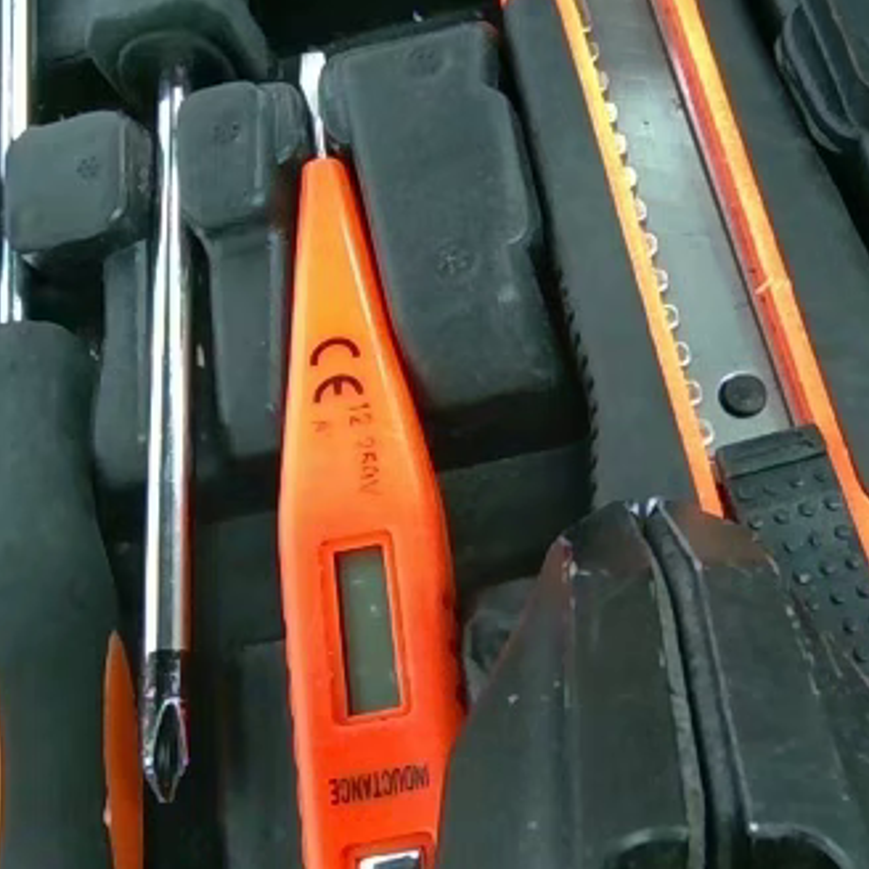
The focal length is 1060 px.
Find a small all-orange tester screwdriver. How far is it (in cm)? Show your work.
Location: (364, 541)
Endpoints: (280, 568), (450, 556)
Size in the image = sqrt((450 - 280)^2 + (568 - 556)^2) = 170 px
Physical size: about 1.7 cm
Distance from the camera = focal length * physical size / size in the image = 1060 * 1.7 / 170 = 10.6 cm
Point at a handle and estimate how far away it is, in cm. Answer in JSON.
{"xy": [17, 793], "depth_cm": 10.3}
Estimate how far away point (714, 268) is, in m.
0.121
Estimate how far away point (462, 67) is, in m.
0.128
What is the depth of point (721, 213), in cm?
12.2
